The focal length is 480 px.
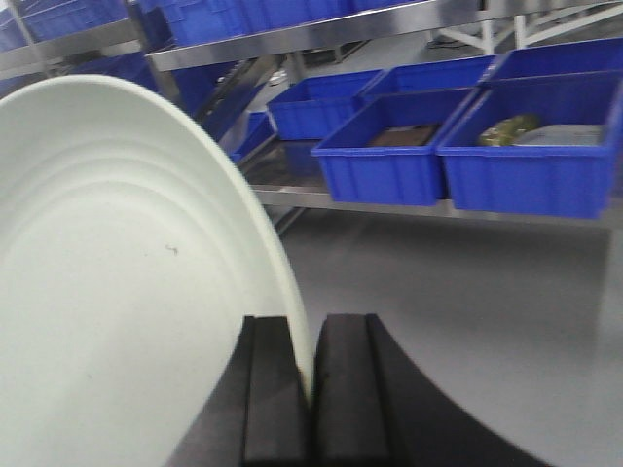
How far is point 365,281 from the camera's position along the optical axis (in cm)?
172.0

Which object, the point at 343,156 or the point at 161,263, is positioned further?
the point at 343,156

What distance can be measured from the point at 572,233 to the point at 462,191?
0.65 meters

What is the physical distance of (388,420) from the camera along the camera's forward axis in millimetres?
82

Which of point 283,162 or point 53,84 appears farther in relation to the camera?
point 283,162

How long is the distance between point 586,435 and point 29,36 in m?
2.27

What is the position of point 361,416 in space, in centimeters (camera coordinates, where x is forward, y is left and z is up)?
(8.5, -0.9, -3.5)

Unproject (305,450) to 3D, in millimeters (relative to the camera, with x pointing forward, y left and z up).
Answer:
(79, 1, -38)

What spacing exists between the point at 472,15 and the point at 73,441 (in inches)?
38.80

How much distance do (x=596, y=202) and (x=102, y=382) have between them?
1.05 m

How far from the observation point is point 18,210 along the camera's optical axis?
19.4cm

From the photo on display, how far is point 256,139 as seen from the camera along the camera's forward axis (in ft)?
7.11

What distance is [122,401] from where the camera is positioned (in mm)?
178

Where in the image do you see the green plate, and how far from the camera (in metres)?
(127, 291), 0.180 metres

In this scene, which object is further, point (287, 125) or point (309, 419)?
point (287, 125)

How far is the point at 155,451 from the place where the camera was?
0.562ft

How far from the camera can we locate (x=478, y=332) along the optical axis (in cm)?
138.0

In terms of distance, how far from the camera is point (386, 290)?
165.2 centimetres
